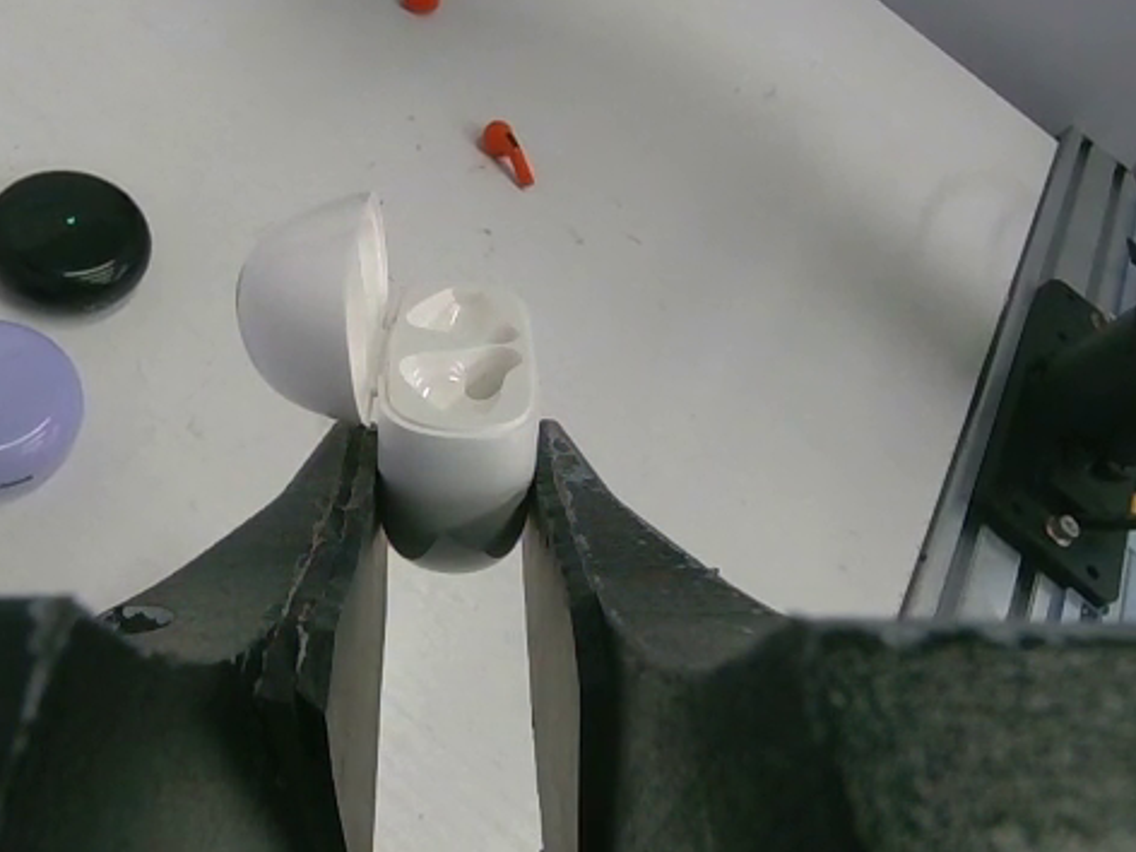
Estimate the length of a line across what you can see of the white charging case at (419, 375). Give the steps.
Real span: about 4.7 cm
Opposite edges: (298, 220), (519, 502)
Apparent span = sqrt((519 - 298)^2 + (502 - 220)^2) = 358 px
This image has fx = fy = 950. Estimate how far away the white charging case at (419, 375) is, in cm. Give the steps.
Depth = focal length * real span / apparent span = 950 * 4.7 / 358 = 12.5 cm
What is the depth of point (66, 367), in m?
0.27
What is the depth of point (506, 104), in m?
0.43
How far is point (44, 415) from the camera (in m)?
0.25
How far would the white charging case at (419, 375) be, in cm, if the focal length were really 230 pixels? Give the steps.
Depth = focal length * real span / apparent span = 230 * 4.7 / 358 = 3.0 cm
